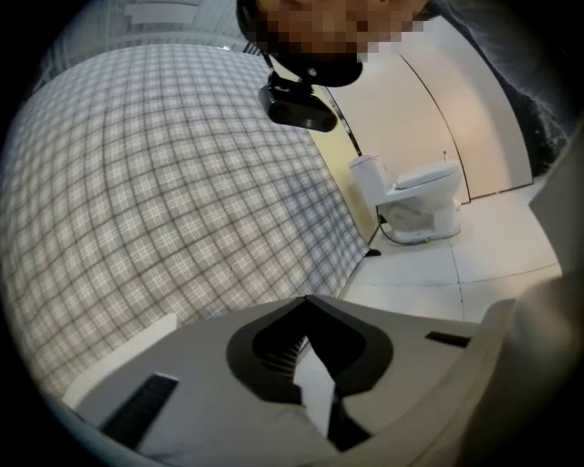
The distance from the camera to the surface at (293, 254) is 0.502 metres.
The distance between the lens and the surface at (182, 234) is 0.286 metres.
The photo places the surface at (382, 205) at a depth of 0.793 metres.
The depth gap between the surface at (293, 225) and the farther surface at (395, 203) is 0.203 metres.
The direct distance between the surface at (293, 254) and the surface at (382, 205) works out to 0.675 metres.
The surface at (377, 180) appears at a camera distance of 0.683 metres.
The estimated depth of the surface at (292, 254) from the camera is 0.499 metres.
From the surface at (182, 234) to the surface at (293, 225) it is 0.363 metres.
